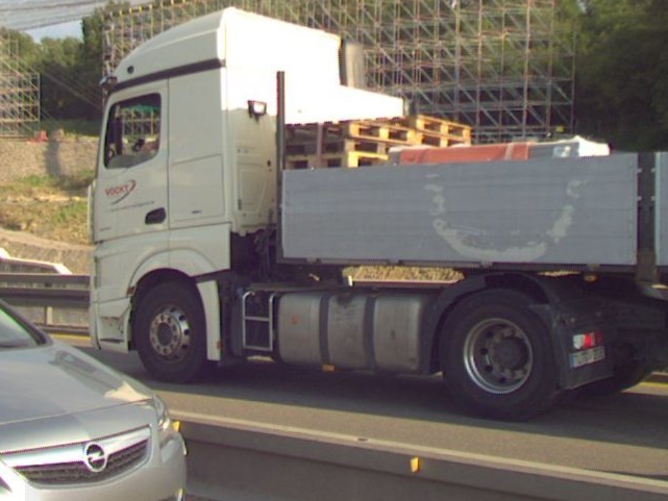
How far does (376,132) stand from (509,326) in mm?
2208

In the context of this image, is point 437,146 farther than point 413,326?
Yes

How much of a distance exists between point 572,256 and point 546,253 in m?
0.20

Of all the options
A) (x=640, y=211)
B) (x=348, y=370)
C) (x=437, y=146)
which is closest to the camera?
(x=640, y=211)

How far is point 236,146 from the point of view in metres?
10.2

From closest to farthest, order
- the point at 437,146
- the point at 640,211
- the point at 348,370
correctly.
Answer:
the point at 640,211 < the point at 348,370 < the point at 437,146

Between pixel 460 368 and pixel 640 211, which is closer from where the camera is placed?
pixel 640 211

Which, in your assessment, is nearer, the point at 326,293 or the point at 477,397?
the point at 477,397

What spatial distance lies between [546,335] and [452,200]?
51.4 inches

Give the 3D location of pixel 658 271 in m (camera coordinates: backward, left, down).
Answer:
(-7.87, -2.33, 0.14)

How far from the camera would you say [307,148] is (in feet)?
33.5

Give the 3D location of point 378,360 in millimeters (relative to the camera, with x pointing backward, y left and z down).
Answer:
(-9238, -383, 937)

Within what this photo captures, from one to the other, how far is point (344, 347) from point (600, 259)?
8.08 feet

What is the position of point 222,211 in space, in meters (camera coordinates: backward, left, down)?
(-10.17, 1.10, -0.36)

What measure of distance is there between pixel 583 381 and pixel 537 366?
0.39m

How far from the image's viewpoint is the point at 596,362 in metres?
8.41

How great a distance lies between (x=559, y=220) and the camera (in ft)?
26.9

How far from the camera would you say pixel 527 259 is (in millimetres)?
8379

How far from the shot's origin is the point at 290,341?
977 cm

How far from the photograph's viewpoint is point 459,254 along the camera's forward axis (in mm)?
8680

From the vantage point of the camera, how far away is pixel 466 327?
868 cm

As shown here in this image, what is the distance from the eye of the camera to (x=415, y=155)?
9441mm

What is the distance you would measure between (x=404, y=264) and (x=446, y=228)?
48 cm
